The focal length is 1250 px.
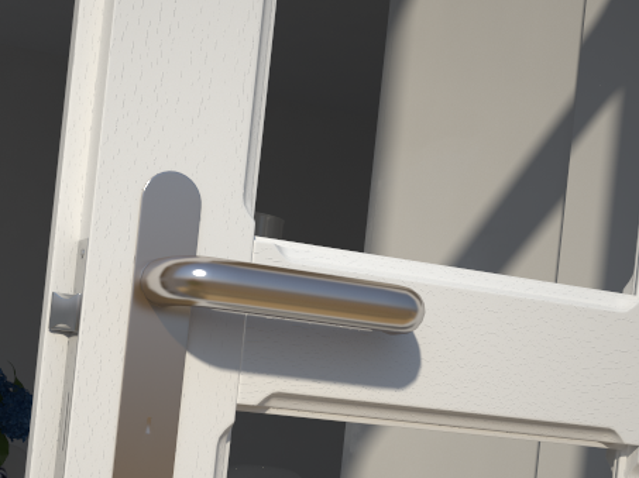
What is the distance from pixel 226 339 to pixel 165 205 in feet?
0.31

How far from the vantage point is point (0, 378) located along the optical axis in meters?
2.90

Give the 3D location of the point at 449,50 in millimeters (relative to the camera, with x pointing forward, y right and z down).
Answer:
(1724, 168, -246)

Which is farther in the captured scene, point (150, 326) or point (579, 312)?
point (579, 312)

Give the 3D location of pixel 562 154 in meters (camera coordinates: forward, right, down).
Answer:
(1.46, 0.27, -0.09)

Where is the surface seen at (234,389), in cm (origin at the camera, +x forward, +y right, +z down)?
(81, -5, 10)

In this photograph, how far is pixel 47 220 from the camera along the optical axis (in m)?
6.01

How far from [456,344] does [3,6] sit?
191 inches

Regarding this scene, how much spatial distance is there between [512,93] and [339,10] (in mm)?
3623

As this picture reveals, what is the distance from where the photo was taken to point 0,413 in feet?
9.32

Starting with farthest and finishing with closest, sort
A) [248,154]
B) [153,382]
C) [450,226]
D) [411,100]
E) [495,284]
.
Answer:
[411,100] → [450,226] → [495,284] → [248,154] → [153,382]

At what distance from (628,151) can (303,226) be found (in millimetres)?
5342

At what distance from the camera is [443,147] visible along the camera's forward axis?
5.57ft

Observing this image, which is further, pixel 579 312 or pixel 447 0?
pixel 447 0

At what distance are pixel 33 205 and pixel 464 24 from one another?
4.56m

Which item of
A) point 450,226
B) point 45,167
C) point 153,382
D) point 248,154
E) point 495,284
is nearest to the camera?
point 153,382

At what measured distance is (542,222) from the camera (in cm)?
148

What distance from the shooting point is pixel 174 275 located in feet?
2.46

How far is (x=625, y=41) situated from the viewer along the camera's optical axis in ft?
4.38

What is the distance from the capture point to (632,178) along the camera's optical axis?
129cm

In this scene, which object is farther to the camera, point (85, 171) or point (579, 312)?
point (579, 312)

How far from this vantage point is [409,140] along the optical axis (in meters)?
1.78

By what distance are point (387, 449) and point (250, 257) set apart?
0.93 metres
